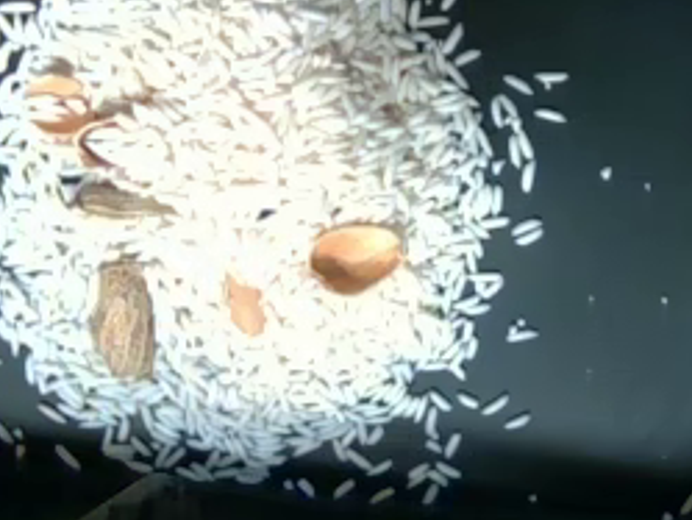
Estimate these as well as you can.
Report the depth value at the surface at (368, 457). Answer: 216 mm
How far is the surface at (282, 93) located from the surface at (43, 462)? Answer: 104 mm
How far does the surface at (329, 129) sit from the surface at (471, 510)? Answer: 97 mm
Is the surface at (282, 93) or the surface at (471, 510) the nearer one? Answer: the surface at (282, 93)
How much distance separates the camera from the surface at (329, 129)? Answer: 191 mm
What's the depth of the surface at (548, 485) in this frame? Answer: 214 mm
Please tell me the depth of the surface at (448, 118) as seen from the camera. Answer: 189 mm
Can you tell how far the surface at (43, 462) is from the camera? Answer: 224 mm
